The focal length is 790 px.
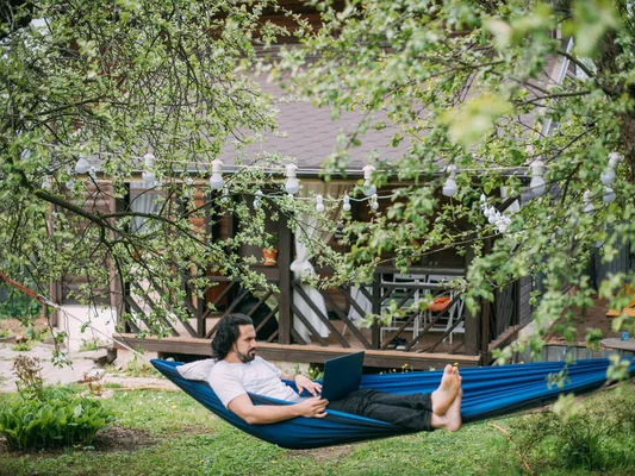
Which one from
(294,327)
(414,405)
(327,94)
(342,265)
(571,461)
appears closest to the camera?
(327,94)

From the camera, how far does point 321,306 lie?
7680mm

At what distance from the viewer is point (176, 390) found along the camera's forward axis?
7288 millimetres

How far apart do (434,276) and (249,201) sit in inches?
82.2

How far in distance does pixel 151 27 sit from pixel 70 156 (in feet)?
3.33

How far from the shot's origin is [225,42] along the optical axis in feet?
16.2

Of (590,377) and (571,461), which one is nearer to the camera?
(590,377)

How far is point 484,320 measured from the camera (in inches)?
277

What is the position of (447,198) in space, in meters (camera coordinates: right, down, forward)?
(1.45, -0.45, 8.82)

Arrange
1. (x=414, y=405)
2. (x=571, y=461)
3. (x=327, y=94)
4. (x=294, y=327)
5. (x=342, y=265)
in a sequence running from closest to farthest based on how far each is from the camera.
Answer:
1. (x=327, y=94)
2. (x=342, y=265)
3. (x=414, y=405)
4. (x=571, y=461)
5. (x=294, y=327)

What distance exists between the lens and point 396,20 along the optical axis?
2.61 metres

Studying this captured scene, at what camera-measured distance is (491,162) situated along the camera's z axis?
157 inches

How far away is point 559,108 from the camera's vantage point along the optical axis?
2.97 meters

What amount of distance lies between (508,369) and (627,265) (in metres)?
6.52

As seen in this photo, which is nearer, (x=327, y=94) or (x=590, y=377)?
(x=327, y=94)

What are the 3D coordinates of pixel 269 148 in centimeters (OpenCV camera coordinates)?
(-45, -86, 753)

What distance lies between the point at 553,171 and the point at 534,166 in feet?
1.81

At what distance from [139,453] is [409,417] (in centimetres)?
239

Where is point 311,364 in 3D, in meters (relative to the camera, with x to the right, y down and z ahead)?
(-0.06, 1.22, 7.59)

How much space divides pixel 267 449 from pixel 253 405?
167 centimetres

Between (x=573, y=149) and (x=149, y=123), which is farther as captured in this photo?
(x=149, y=123)

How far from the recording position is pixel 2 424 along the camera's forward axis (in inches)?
211

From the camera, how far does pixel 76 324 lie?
10.1 m
